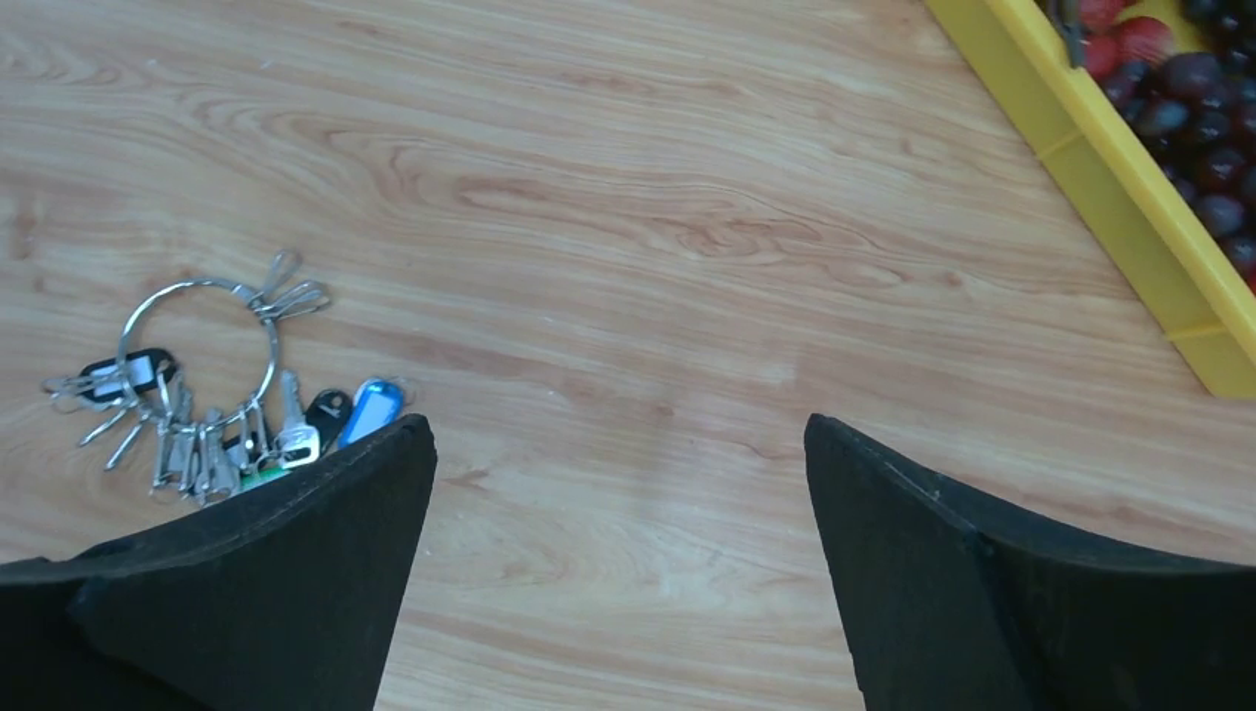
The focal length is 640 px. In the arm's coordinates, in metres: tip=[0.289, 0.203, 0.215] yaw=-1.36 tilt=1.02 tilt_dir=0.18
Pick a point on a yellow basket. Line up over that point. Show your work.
Yellow basket: pixel (1136, 214)
Spot straight below the gripper: (599, 437)
Gap right in the image ≈ 0.281 m
Gap up in the image ≈ 0.113 m
Image right, in the arm's axes = (cos(yaw), sin(yaw)) = (cos(-1.36), sin(-1.36)) = (0.209, -0.978)
Image up, in the arm's axes = (-sin(yaw), cos(yaw)) = (0.978, 0.209)
Move = gap right * image right + gap up * image up = 0.281 * (0.209, -0.978) + 0.113 * (0.978, 0.209) = (0.169, -0.251) m
Target = tip + move = (0.289, 0.203) + (0.169, -0.251) = (0.458, -0.048) m
Distance to move = sqrt(0.169^2 + (-0.251)^2) = 0.303 m
Lined up before moving (within 0.02 m)? 0.303 >= 0.02, so no
